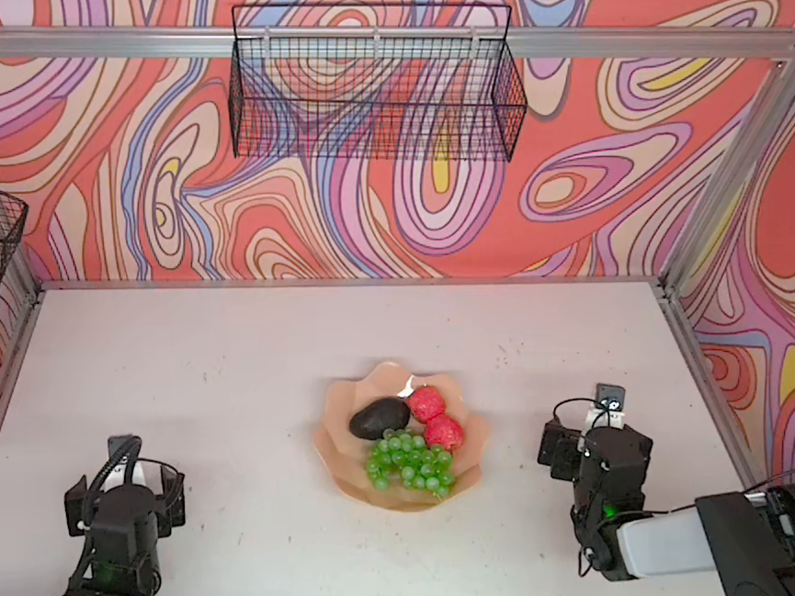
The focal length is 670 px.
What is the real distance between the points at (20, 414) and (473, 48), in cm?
88.4
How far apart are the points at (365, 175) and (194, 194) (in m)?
0.291
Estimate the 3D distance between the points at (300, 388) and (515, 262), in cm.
48.9
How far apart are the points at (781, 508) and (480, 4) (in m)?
0.723
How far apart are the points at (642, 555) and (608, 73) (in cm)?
69.5
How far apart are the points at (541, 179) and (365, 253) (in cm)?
32.7
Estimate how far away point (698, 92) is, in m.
1.013
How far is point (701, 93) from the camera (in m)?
1.013
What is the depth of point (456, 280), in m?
1.294
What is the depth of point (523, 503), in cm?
93.0
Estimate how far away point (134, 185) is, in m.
1.123
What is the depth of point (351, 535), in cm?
92.8
